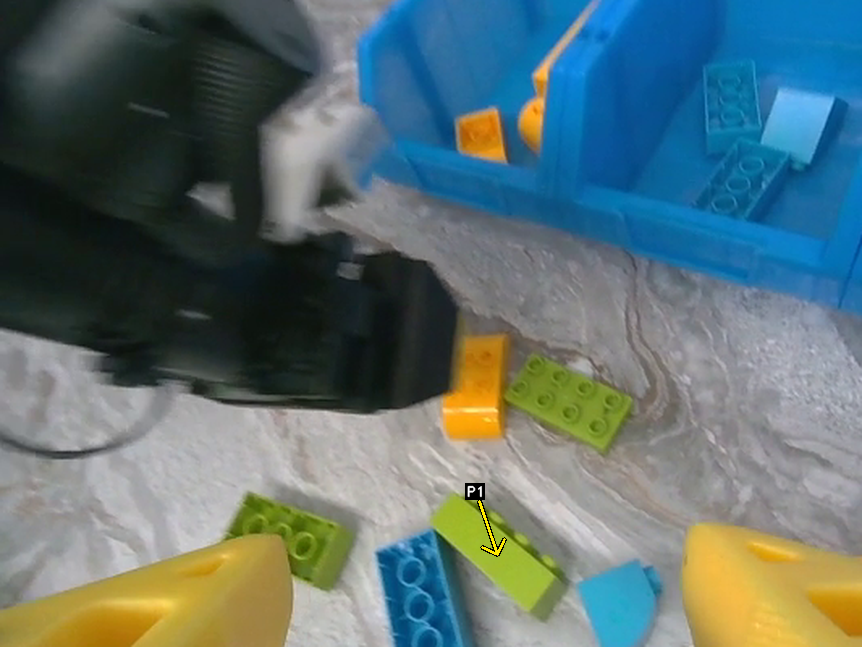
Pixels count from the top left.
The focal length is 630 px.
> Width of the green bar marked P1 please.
approx. 0.023 m
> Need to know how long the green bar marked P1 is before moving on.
approx. 0.066 m
